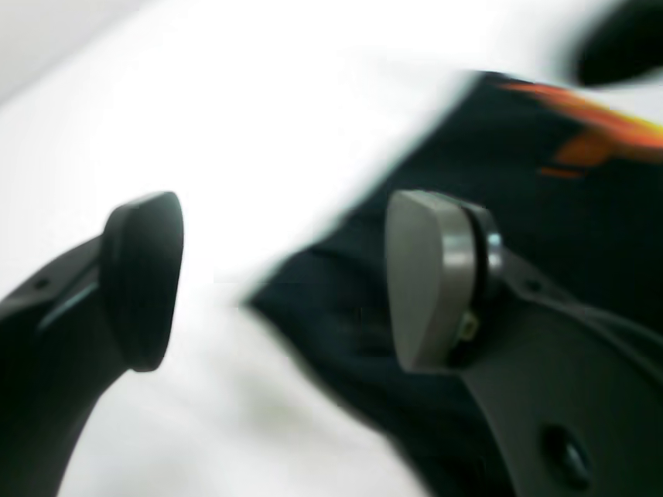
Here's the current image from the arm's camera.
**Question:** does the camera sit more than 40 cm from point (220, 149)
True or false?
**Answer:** false

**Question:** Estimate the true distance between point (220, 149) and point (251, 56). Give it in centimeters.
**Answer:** 9

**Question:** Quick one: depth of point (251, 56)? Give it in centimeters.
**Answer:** 34

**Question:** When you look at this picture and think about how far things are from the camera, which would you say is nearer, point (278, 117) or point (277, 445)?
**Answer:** point (277, 445)

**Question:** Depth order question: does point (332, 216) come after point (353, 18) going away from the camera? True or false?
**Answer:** false

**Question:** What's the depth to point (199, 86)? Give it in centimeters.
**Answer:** 34

